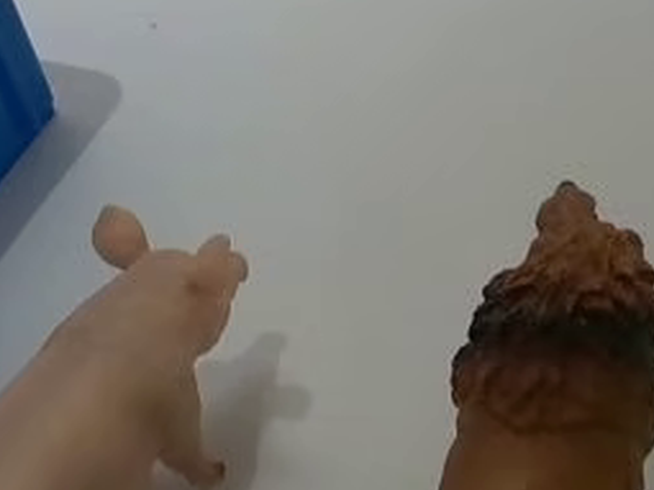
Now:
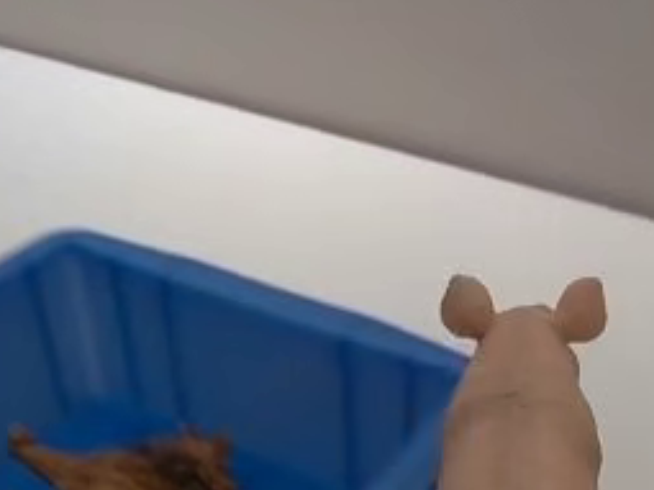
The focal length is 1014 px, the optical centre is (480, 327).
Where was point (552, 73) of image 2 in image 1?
out of view
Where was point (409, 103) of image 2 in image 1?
out of view
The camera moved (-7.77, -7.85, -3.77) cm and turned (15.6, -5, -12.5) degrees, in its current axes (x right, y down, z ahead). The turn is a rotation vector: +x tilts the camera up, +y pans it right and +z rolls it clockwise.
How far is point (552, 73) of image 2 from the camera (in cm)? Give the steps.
Match in image 1: out of view, so can't triangulate
Depth by eye ~ 54.3 cm
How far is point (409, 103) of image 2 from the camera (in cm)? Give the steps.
Match in image 1: out of view, so can't triangulate
Depth by eye ~ 59.3 cm
